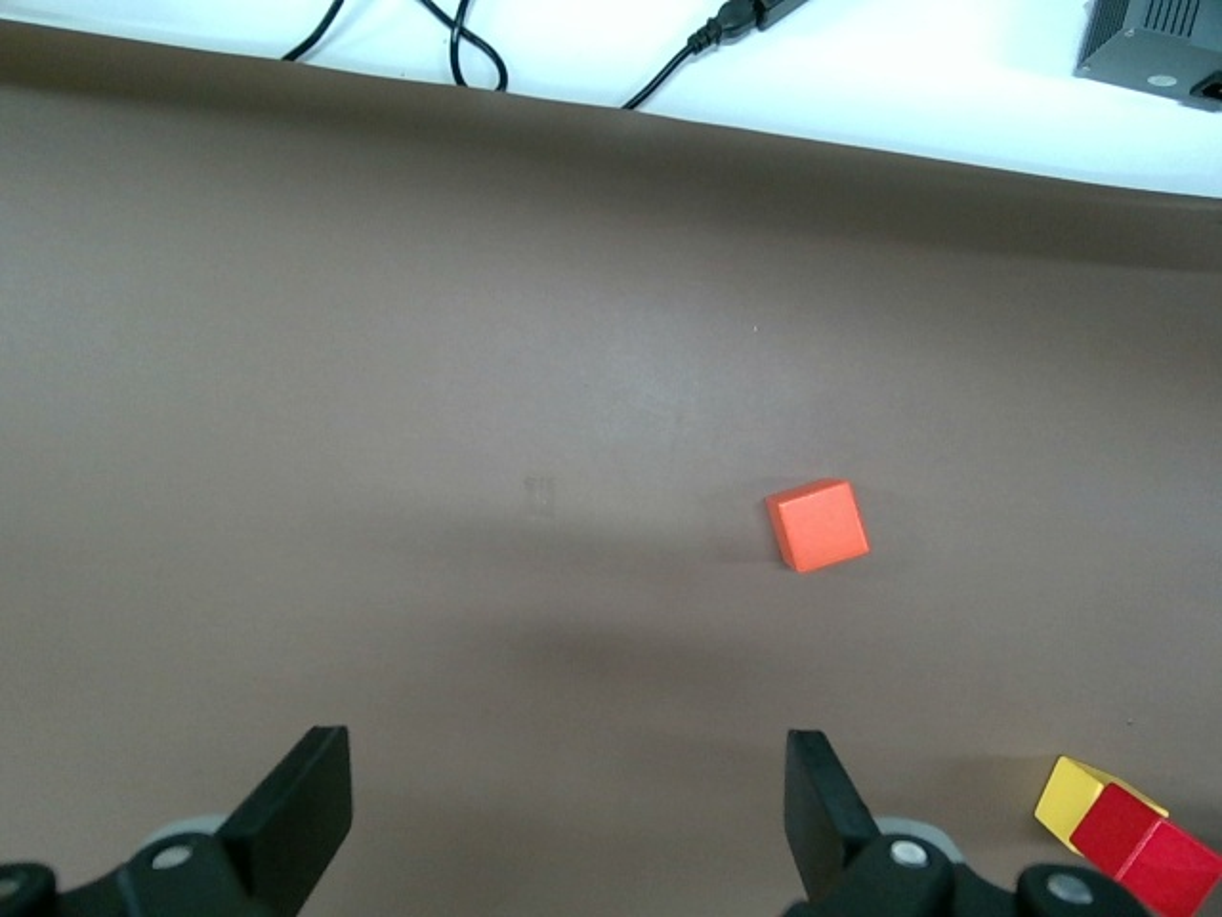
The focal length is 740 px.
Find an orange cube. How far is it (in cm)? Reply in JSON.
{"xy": [816, 520], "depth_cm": 48.1}
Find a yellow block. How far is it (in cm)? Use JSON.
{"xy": [1075, 784], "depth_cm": 51.0}
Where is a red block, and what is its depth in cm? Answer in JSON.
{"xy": [1121, 835], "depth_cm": 45.5}
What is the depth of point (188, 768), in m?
0.544
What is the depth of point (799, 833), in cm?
13.6
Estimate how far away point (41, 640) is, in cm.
54.4
